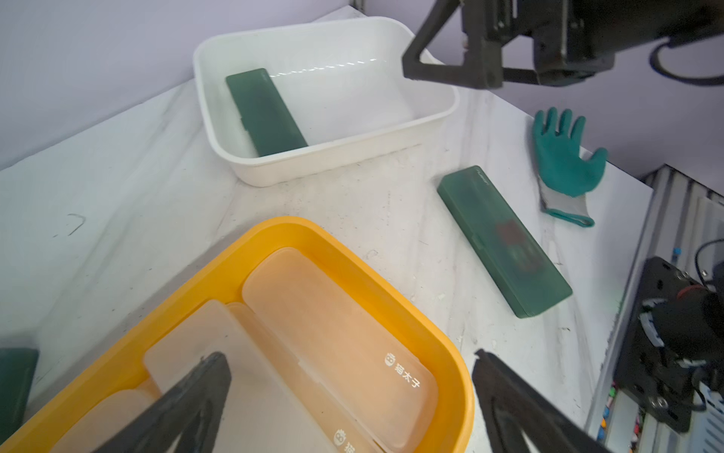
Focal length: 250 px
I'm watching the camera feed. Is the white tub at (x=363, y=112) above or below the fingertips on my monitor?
Above

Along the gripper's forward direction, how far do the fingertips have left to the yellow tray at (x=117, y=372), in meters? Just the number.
0.067

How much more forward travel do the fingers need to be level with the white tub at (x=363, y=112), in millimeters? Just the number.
415

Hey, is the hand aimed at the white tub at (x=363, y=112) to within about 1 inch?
No

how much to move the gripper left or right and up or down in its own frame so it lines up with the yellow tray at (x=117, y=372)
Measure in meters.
0.189 to the left / 0.101 down

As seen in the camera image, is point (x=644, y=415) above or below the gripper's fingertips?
Below

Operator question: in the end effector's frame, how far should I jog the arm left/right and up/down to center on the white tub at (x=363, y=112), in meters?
0.012 to the right / 0.049 up

